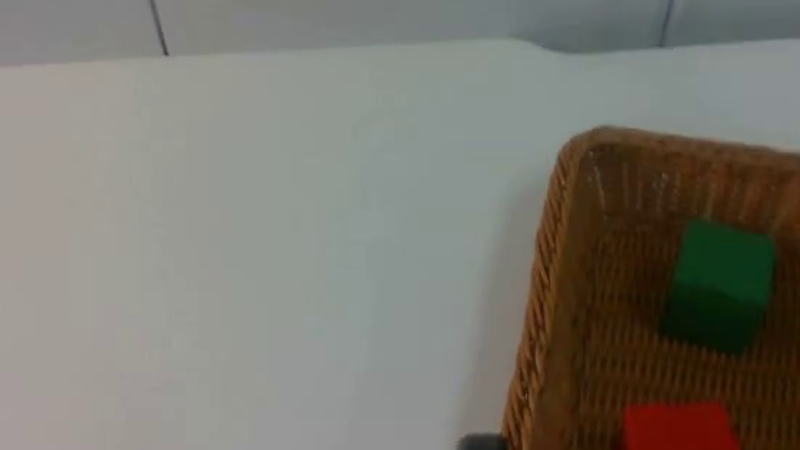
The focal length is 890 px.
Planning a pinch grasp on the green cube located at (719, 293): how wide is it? That'd be about 1.9 inches.
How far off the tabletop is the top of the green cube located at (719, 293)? Its top is 2.5 inches up.
